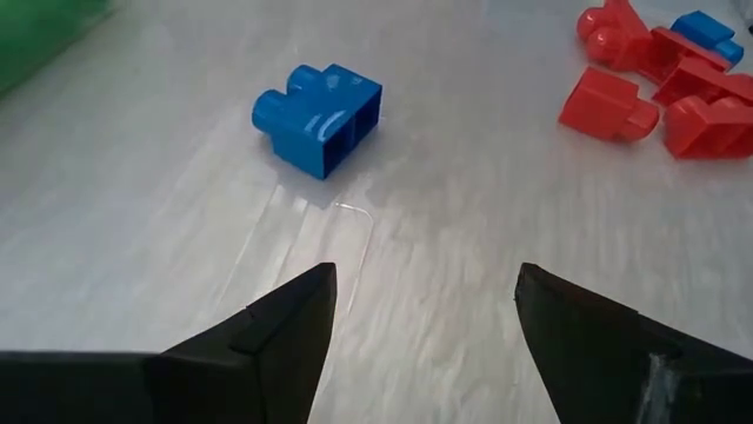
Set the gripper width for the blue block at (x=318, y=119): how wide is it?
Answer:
Approx. 6.8 cm
